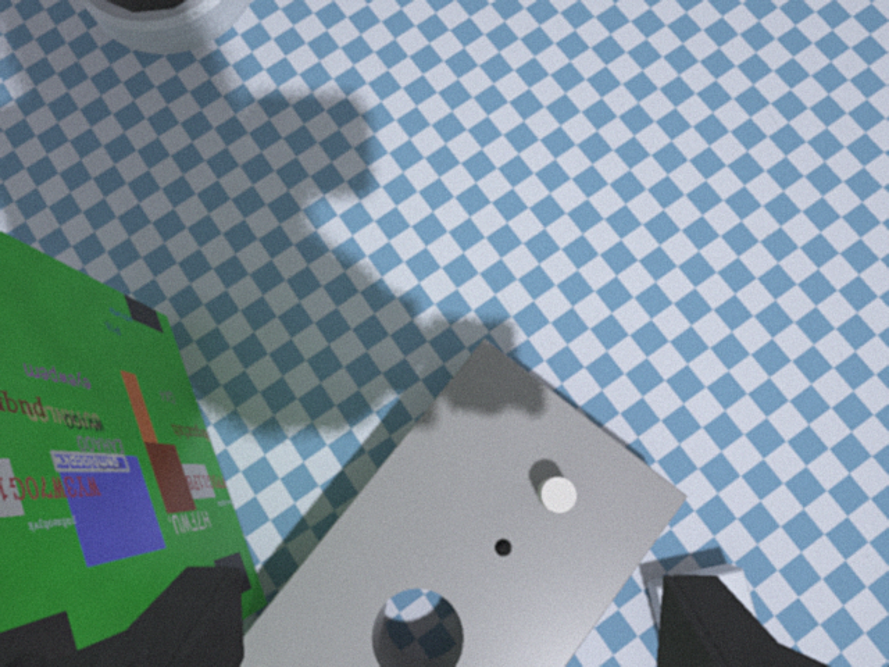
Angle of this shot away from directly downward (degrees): 12°
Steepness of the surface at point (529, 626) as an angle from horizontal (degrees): 0°
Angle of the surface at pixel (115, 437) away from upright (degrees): 0°
